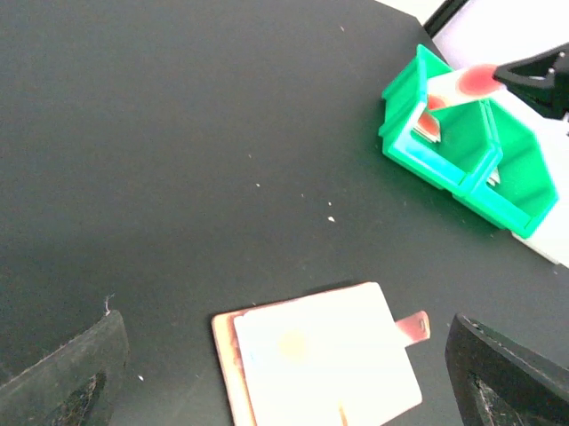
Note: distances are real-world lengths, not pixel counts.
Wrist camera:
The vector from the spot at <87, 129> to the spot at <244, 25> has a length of 25.8cm.
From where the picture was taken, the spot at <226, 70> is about 36.9cm away.
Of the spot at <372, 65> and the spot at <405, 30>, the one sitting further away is the spot at <405, 30>.
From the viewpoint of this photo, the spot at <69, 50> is 28.5cm away.
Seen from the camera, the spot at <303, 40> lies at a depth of 48.0cm.
